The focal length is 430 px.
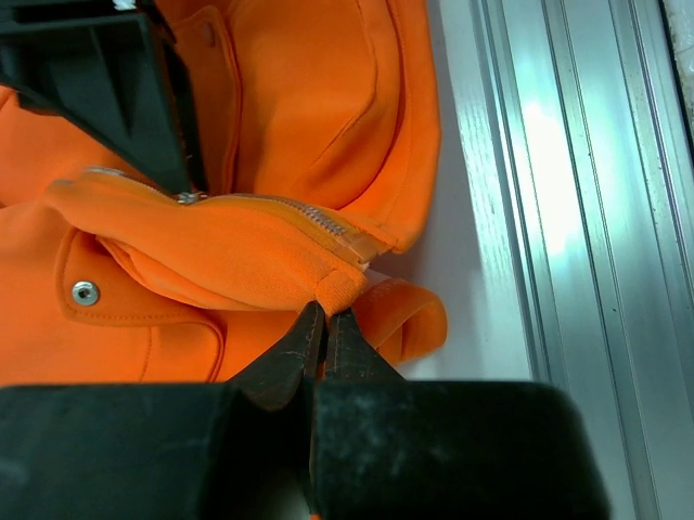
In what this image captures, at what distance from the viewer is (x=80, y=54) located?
189 millimetres

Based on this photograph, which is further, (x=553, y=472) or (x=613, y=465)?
(x=613, y=465)

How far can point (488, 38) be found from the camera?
0.226 meters

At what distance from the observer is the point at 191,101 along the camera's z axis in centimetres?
23.5

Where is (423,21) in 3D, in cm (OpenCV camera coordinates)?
(3.8, -12.7, 22.4)

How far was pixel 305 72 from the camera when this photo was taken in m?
0.245

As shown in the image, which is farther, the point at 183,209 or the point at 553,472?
the point at 183,209

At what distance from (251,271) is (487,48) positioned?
17.5 cm

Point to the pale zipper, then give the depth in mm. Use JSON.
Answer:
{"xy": [315, 220], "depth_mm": 159}

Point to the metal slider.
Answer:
[190,197]

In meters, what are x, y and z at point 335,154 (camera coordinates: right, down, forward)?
(-0.008, -0.056, 0.223)

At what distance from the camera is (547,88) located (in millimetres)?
212

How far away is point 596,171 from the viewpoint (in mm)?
201

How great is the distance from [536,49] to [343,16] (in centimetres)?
10.5

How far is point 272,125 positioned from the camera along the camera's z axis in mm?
254

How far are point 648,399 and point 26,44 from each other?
1.036 ft

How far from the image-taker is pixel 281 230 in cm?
16.1

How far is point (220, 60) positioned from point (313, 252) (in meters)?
0.190
